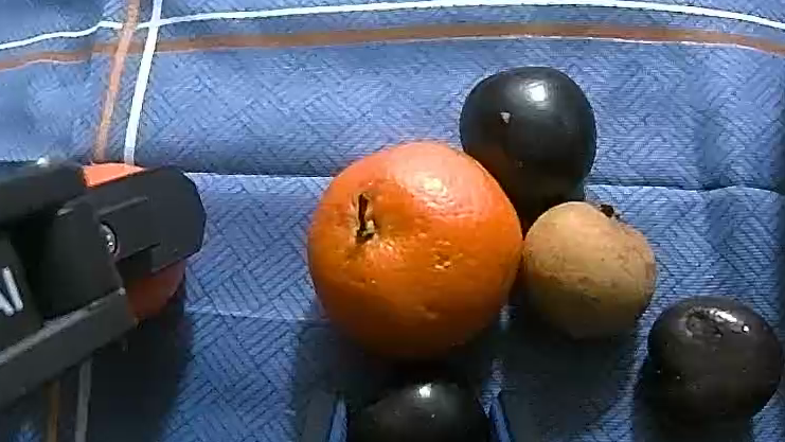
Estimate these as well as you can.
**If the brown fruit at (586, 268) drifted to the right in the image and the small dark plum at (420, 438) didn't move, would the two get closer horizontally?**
No.

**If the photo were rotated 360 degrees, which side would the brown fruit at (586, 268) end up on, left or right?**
Right.

